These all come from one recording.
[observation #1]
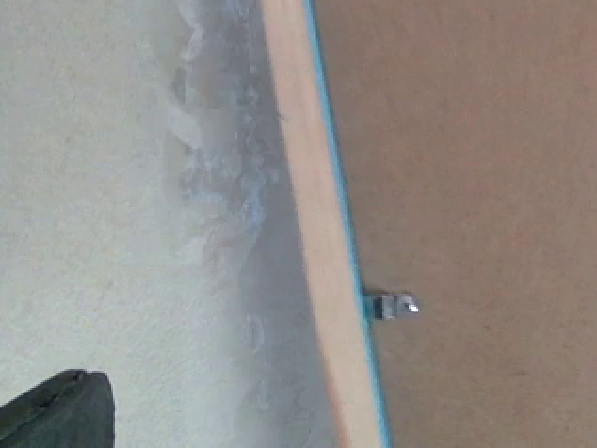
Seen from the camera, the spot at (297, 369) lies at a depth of 28.4 cm.
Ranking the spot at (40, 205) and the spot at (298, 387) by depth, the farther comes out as the spot at (298, 387).
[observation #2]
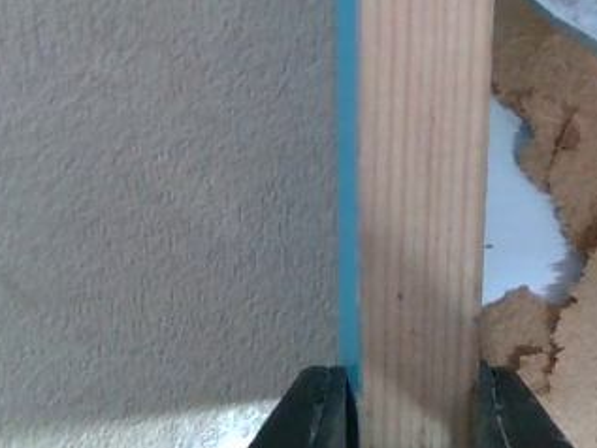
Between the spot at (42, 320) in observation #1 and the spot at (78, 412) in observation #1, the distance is 11.6 cm.
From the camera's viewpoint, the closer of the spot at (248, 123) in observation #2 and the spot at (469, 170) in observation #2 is the spot at (469, 170) in observation #2.
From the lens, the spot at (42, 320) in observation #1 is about 20.2 cm away.
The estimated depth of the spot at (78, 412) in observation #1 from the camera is 9.3 cm.
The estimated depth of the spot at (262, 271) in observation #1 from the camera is 27.0 cm.
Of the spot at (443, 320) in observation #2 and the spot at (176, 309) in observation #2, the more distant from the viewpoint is the spot at (176, 309) in observation #2.
